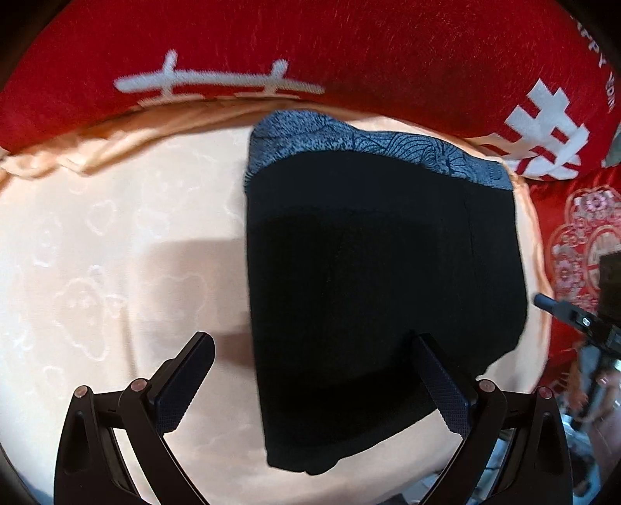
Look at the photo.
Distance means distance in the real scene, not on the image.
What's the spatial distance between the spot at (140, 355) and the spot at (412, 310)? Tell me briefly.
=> That's roughly 8.5 inches.
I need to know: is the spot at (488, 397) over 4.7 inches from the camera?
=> No.
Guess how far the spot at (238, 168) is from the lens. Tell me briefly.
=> Maybe 7.8 inches.
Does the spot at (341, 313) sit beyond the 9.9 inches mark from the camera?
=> No.
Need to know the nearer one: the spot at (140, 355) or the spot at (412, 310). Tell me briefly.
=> The spot at (412, 310), I think.
